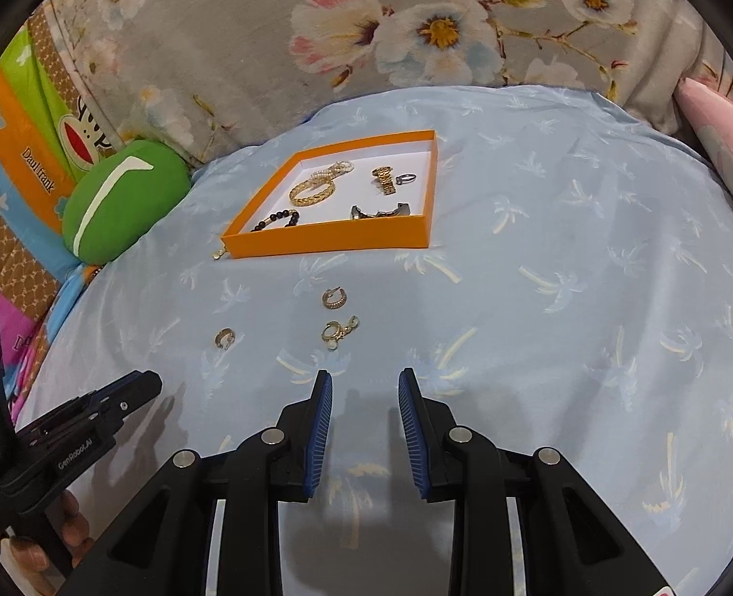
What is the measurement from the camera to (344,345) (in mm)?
189

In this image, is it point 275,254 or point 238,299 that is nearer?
point 238,299

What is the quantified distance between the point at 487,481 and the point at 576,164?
0.348 m

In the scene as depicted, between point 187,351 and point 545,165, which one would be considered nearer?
point 187,351

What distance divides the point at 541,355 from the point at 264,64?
0.604 metres

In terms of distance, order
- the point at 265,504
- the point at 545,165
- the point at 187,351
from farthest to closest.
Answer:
the point at 545,165
the point at 187,351
the point at 265,504

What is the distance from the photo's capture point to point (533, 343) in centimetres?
15.4

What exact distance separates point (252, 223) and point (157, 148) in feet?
1.646

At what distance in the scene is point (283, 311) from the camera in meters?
0.224

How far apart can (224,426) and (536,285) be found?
0.230 metres

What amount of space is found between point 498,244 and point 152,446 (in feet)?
1.030

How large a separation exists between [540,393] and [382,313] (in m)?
0.112

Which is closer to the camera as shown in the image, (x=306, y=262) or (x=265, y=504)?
(x=265, y=504)

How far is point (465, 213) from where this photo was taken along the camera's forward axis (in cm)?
25.2

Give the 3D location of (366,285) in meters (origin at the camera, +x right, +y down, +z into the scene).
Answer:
(0.000, -0.010, 0.221)

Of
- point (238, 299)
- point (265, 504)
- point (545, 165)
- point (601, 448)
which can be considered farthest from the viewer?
point (545, 165)

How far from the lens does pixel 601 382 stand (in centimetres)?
12.0

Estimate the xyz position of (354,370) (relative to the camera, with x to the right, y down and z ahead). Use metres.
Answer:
(-0.007, 0.043, 0.174)

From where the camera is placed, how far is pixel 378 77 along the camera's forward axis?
0.433m

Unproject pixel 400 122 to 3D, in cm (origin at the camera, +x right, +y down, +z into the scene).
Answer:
(5.2, -26.8, 39.7)

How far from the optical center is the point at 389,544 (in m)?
0.102

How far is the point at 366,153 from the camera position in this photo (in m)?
0.379

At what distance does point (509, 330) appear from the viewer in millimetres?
165
